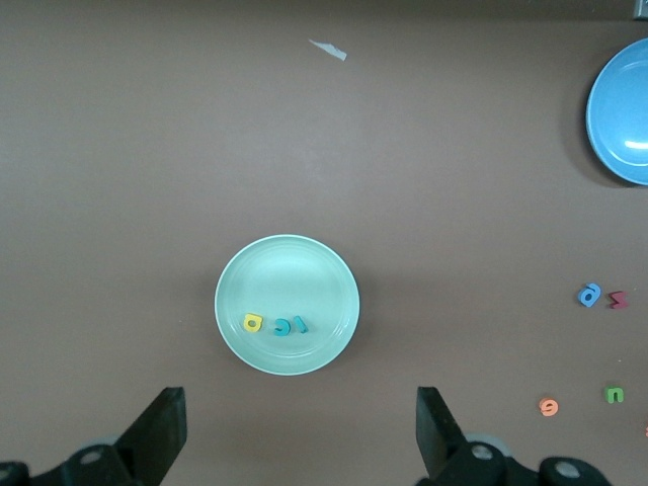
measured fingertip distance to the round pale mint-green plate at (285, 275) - 39.4 cm
